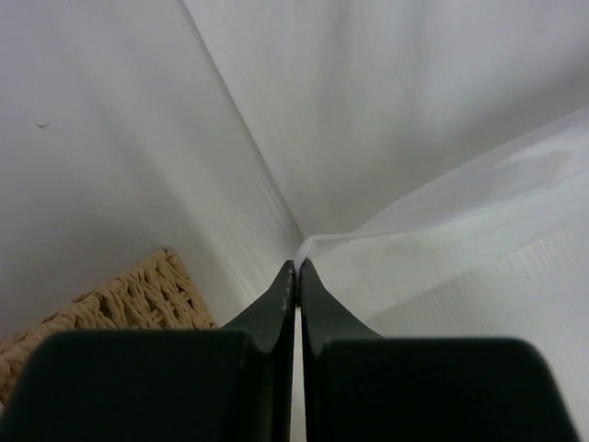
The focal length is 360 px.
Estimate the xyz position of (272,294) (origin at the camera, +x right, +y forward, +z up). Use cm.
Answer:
(-0.8, 10.6, -2.1)

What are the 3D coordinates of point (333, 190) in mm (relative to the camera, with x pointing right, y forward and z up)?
(21, 222, 20)

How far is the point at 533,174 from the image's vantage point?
204 millimetres

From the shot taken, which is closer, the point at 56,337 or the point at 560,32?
the point at 56,337

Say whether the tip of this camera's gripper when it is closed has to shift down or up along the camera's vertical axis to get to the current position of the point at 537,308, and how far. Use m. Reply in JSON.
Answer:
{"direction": "down", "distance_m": 0.036}

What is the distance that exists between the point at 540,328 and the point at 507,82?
0.15 meters

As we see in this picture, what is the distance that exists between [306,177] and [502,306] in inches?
5.92

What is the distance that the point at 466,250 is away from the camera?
8.69 inches

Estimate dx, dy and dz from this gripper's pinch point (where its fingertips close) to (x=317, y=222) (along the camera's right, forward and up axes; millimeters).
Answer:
(13, 78, 19)

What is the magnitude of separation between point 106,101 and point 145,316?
134 mm

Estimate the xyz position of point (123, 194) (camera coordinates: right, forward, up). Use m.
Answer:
(-0.115, 0.235, 0.018)

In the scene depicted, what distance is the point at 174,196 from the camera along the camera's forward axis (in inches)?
9.12

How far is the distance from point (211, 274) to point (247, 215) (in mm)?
49

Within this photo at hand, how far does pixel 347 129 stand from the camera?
0.21 m

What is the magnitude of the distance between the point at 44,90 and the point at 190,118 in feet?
0.31

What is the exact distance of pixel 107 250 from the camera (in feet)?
0.80

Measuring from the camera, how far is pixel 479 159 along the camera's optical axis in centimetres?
20.9

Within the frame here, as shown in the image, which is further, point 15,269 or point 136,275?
point 15,269

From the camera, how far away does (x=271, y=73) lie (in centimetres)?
20.9

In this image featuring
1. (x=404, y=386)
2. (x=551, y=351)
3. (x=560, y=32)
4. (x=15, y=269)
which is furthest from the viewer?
(x=15, y=269)

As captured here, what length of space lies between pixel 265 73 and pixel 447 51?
0.337 ft

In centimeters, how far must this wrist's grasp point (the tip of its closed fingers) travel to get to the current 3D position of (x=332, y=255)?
7.1

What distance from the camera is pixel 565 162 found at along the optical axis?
7.97 inches

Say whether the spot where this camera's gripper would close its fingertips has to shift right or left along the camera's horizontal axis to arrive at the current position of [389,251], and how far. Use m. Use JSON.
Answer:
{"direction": "right", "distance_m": 0.057}

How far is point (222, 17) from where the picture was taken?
20.4 cm

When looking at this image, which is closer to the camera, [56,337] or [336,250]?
[56,337]

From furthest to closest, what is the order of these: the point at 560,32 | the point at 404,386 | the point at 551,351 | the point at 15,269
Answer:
the point at 15,269
the point at 551,351
the point at 560,32
the point at 404,386
